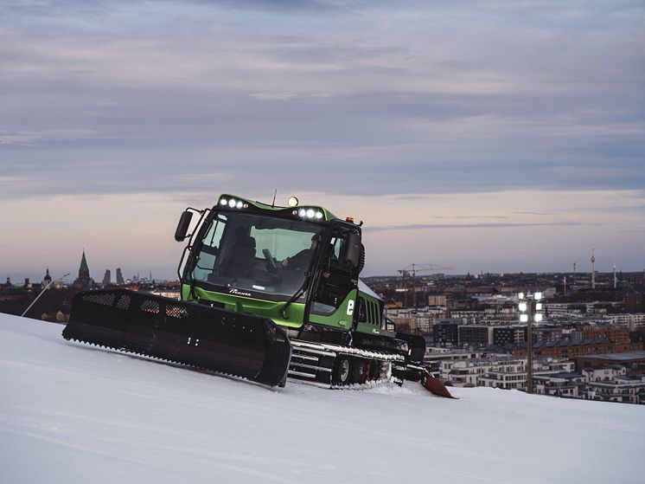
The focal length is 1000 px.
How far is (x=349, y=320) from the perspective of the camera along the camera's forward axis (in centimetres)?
1420

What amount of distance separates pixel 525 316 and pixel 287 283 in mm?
20729

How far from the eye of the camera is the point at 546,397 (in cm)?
1925

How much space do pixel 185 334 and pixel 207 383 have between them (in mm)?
1178

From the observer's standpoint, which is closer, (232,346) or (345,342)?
(232,346)

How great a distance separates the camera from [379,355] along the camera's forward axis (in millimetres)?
15406

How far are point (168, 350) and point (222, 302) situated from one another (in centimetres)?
156

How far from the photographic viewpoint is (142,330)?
40.2 feet

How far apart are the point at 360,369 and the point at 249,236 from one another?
8.66ft

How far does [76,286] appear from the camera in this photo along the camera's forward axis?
5681 cm

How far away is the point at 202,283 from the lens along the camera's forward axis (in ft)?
45.1

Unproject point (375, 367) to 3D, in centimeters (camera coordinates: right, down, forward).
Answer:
(84, 198, 1584)

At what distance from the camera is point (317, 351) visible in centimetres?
1306

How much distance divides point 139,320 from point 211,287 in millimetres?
1593

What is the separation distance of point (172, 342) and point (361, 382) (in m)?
3.89

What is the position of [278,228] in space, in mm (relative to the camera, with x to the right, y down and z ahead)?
(-606, -192, 13914)

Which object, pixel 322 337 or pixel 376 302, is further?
pixel 376 302

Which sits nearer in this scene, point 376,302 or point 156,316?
point 156,316

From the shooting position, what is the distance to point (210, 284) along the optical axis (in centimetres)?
1372

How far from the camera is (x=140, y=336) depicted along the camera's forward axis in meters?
12.2

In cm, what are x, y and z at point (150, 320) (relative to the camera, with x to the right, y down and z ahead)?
(-211, 96, 1226)
